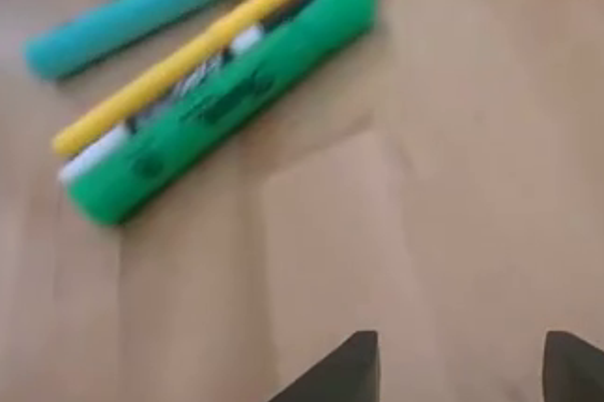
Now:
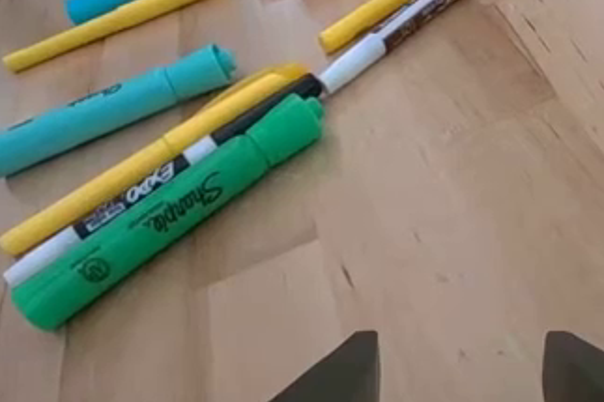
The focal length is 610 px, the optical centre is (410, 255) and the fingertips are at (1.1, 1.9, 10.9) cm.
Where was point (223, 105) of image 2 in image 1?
out of view
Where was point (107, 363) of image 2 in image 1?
[164, 261]
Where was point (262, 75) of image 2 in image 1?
out of view
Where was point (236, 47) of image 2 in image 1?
out of view
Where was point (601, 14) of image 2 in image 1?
out of view
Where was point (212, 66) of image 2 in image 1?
out of view
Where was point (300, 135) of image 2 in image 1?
[351, 19]
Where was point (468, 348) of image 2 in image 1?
[539, 240]
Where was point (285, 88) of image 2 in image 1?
out of view
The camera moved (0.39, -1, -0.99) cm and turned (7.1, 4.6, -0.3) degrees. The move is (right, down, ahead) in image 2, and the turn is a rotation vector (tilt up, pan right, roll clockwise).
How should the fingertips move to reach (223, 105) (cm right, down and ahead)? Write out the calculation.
In image 1: out of view, so can't triangulate
Depth ≈ 24.3 cm
Right of the camera = (x - centre x) × depth / focal length = (223 - 410) × 24.3 / 610 = -7.4 cm
Down from the camera = (y - centre y) × depth / focal length = (105 - 255) × 24.3 / 610 = -6.0 cm
From the fingertips = (right, down, depth) - fingertips = (-7.4, -6.0, 24.3) - (1.1, 1.9, 10.9) = (-8.5, -7.9, 13.4) cm
Between the fingers? no
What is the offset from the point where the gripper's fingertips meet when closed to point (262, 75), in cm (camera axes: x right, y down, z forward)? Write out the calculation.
In image 1: out of view, so can't triangulate
Depth ≈ 25.0 cm
Right of the camera = (x - centre x) × depth / focal length = (262 - 410) × 25.0 / 610 = -6.1 cm
Down from the camera = (y - centre y) × depth / focal length = (75 - 255) × 25.0 / 610 = -7.4 cm
From the fingertips = (right, down, depth) - fingertips = (-6.1, -7.4, 25.0) - (1.1, 1.9, 10.9) = (-7.2, -9.3, 14.1) cm
Between the fingers? no
